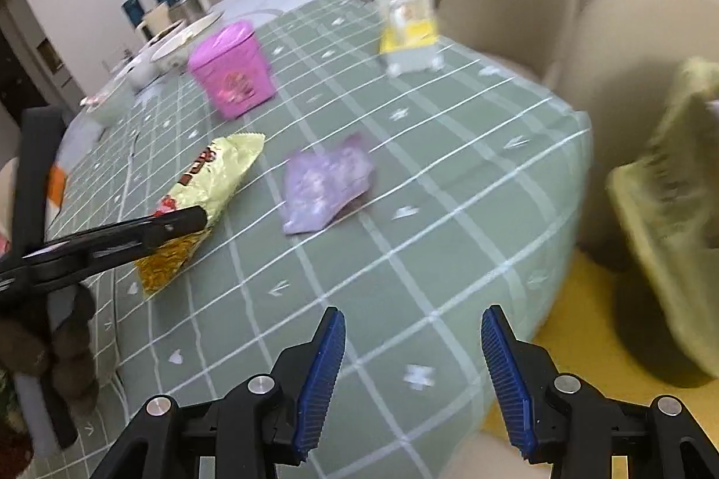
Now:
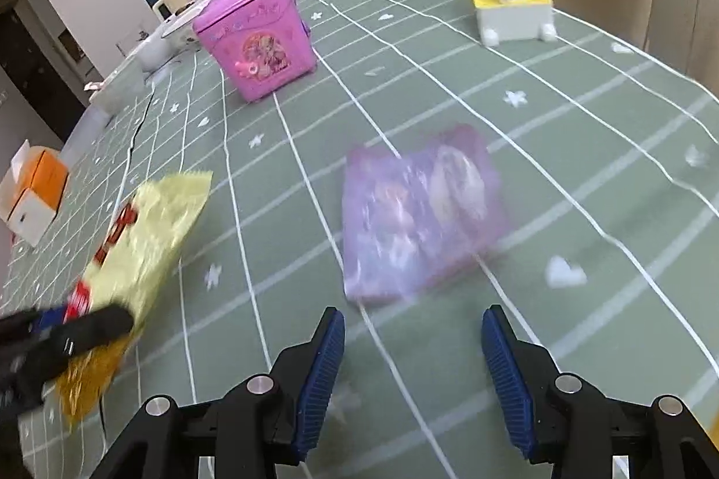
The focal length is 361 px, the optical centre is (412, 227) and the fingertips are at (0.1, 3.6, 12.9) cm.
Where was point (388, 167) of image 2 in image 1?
[314, 162]
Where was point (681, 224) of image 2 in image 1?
[486, 183]
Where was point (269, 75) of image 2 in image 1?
[242, 101]
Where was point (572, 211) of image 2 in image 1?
[413, 181]
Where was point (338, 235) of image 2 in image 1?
[282, 202]
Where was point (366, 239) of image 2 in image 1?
[298, 201]
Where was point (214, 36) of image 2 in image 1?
[204, 73]
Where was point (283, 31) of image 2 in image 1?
[252, 70]
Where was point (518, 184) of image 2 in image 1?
[385, 167]
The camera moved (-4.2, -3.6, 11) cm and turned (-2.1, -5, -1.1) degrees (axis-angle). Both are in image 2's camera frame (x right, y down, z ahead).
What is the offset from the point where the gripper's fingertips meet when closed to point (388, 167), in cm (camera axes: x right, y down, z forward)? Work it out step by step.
Match in image 1: (314, 162)
Lens distortion: too large to triangulate
Depth ≈ 18.3 cm
Right of the camera = (x - centre x) × depth / focal length = (388 - 412) × 18.3 / 361 = -1.2 cm
Down from the camera = (y - centre y) × depth / focal length = (167 - 227) × 18.3 / 361 = -3.0 cm
Offset = (right, down, depth) - fingertips = (-1.2, -3.0, 18.3) - (0.1, 3.6, 12.9) = (-1.3, -6.6, 5.4) cm
Between the fingers? no
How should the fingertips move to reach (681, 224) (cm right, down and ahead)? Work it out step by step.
Match in image 1: (486, 183)
Lens distortion: too large to triangulate
Depth ≈ 12.1 cm
Right of the camera ≈ 11.3 cm
Down from the camera ≈ -0.1 cm
Offset = (right, down, depth) - fingertips = (11.3, -0.1, 12.1) - (0.1, 3.6, 12.9) = (11.2, -3.7, -0.8) cm
Between the fingers? no
